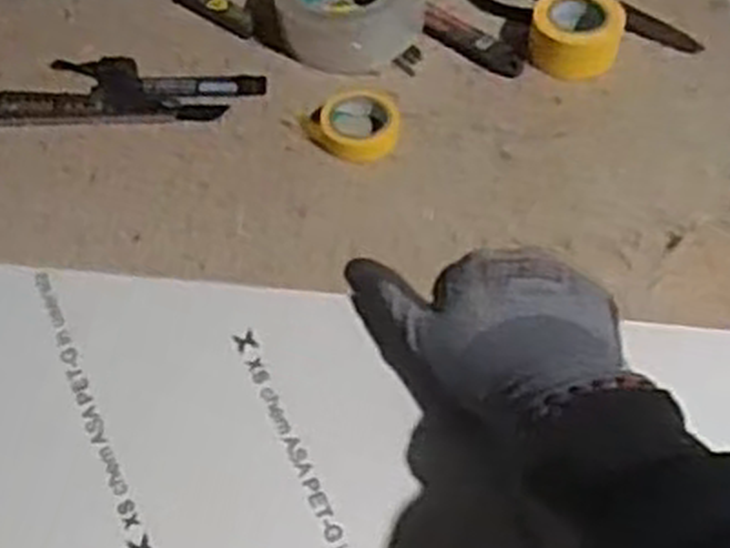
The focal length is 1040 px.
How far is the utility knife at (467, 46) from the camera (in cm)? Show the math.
Edge pixels: (423, 15), (522, 70)
True span across the line of sight ~ 8.8 cm
Span in the image = sqrt((522 - 423)**2 + (70 - 15)**2) = 113 px
Depth = focal length * true span / span in the image = 1040 * 8.8 / 113 = 81.0 cm
